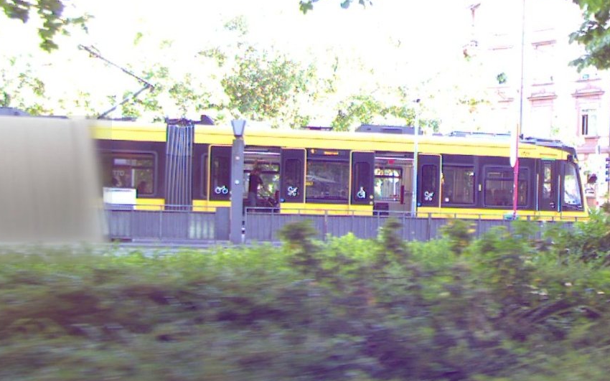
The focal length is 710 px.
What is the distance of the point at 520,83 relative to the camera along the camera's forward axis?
158 feet

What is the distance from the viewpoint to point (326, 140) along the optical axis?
2128 cm

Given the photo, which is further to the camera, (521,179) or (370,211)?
(370,211)

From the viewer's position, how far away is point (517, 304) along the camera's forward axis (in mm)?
4737

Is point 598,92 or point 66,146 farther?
point 598,92

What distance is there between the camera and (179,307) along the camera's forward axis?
4.55 metres

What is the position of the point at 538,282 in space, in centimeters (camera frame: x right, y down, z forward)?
(205, 77, 600)

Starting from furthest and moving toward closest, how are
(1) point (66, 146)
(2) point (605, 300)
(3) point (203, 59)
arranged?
(3) point (203, 59), (1) point (66, 146), (2) point (605, 300)

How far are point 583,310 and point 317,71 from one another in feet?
94.9

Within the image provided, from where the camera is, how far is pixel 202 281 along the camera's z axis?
4896 millimetres

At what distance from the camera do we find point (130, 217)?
1883 cm

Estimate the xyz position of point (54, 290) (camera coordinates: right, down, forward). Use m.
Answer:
(-1.49, 0.58, 4.46)

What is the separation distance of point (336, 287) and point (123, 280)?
1.36 meters

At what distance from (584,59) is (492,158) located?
10.9 metres

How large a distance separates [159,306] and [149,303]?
186mm

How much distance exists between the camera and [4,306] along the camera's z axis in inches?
169

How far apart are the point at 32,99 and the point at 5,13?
3158 centimetres

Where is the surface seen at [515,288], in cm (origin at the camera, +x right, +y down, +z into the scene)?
(161, 71, 523)

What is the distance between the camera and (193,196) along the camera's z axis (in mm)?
21019

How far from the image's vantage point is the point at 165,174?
21.0 metres

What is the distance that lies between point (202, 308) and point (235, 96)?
111 ft

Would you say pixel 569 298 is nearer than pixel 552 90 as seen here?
Yes

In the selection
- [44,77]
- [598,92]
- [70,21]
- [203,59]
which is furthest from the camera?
[598,92]
